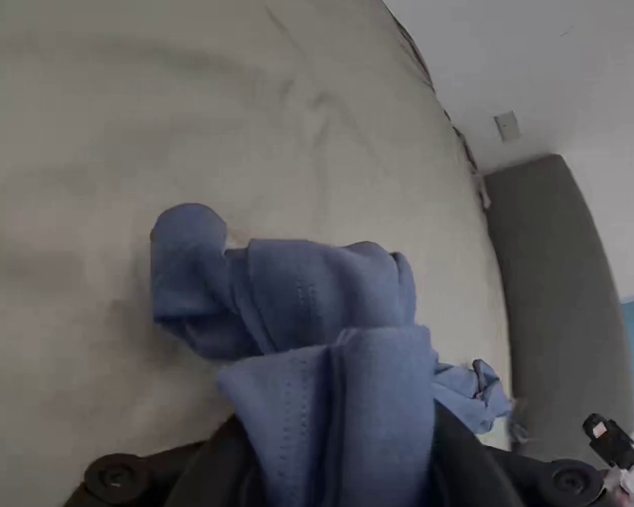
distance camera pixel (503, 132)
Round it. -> roughly 112 centimetres
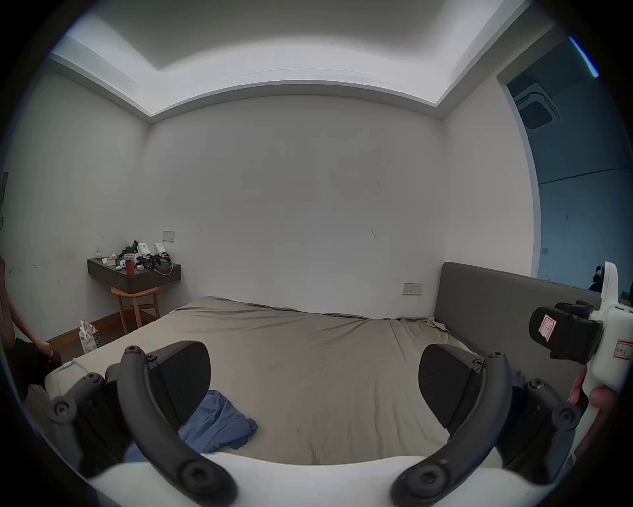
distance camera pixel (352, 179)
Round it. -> roughly 133 centimetres
